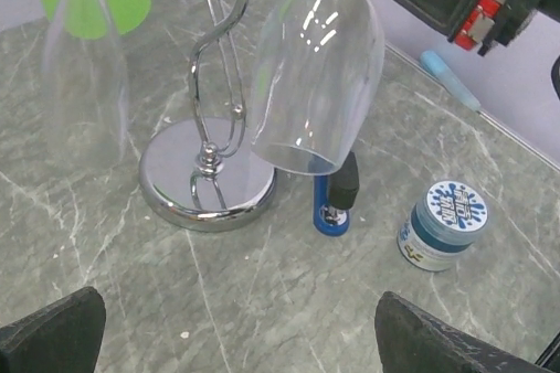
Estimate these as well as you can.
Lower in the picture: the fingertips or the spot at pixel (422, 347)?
The spot at pixel (422, 347).
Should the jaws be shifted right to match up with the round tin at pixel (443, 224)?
Yes.
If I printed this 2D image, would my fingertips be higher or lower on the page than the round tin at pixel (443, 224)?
Lower.
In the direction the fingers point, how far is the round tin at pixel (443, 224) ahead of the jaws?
Approximately 204 mm.
